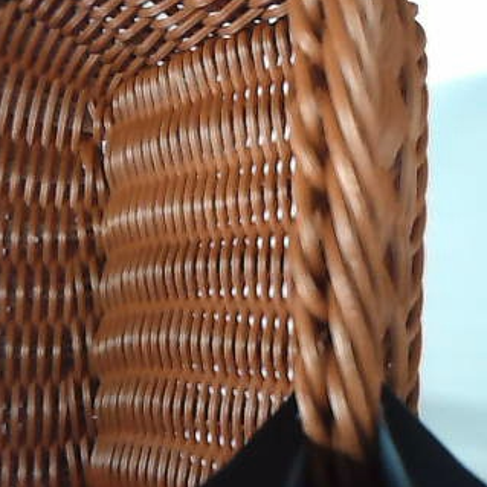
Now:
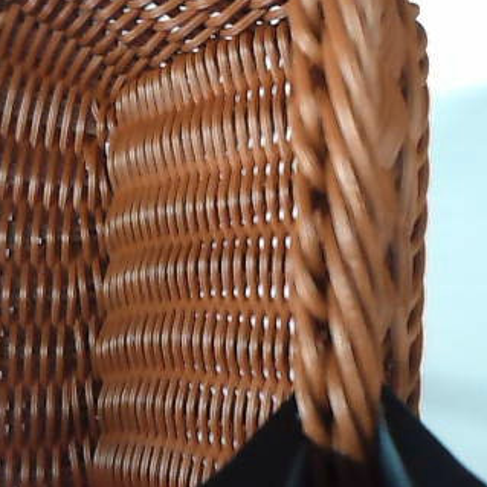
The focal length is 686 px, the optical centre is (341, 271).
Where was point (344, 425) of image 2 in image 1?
moved
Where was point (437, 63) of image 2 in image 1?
hidden
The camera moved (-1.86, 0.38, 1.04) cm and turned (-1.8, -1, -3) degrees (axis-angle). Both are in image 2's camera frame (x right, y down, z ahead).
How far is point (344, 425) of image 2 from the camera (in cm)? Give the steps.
In image 1: it moved, so can't triangulate
Estimated depth ~ 10.9 cm
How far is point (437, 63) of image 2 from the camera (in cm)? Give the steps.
In image 1: hidden, so can't triangulate
Estimated depth ~ 41.1 cm
